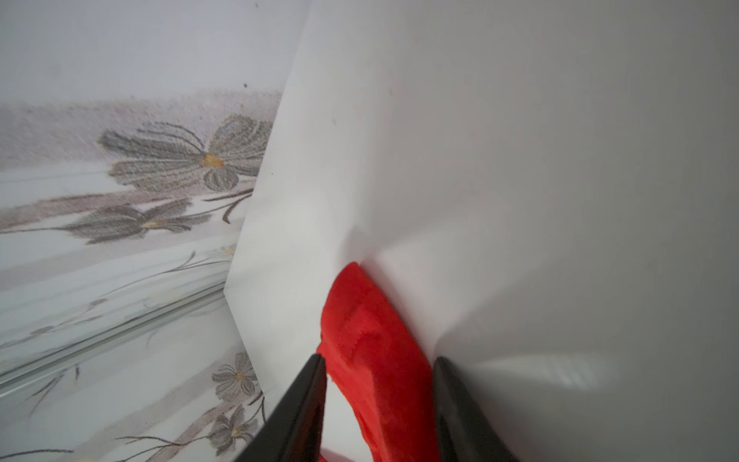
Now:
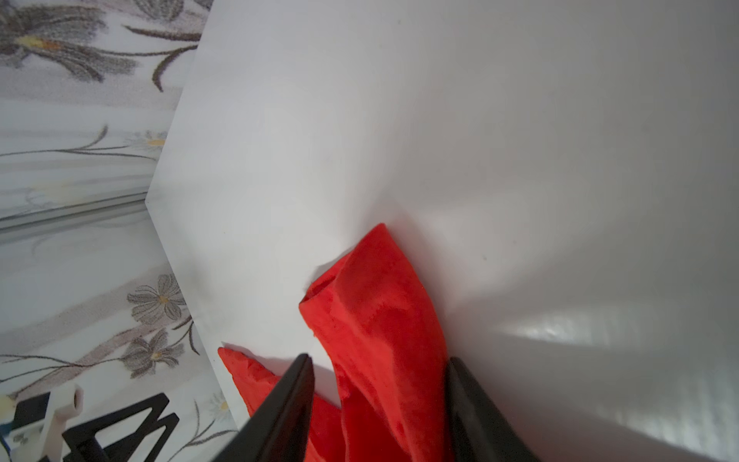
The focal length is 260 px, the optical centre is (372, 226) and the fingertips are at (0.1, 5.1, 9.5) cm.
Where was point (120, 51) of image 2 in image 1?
[201, 212]
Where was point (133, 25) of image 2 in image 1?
[208, 198]
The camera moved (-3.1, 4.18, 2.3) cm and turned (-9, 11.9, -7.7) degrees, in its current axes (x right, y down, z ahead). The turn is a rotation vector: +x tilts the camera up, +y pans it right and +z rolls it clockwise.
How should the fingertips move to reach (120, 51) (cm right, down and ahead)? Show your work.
Same point in image 1: (201, 212)
Lens distortion: small, but non-square pixels can throw off triangulation
Depth by eye ≈ 18.8 cm
Right of the camera ≈ -18.4 cm
Down from the camera ≈ -11.8 cm
From the fingertips = (right, down, depth) - fingertips = (-18.4, -11.8, 18.8) - (0.1, 5.1, 9.5) = (-18.5, -16.9, 9.3) cm
Would closing now pinch that exact spot? no
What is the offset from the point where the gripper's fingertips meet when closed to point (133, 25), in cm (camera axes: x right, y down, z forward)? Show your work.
Same point in image 1: (208, 198)
Lens distortion: small, but non-square pixels can throw off triangulation
Depth by eye ≈ 17.0 cm
Right of the camera ≈ -15.8 cm
Down from the camera ≈ -12.3 cm
From the fingertips = (right, down, depth) - fingertips = (-15.8, -12.3, 17.0) - (0.1, 5.1, 9.5) = (-15.9, -17.4, 7.5) cm
Would closing now pinch that exact spot? no
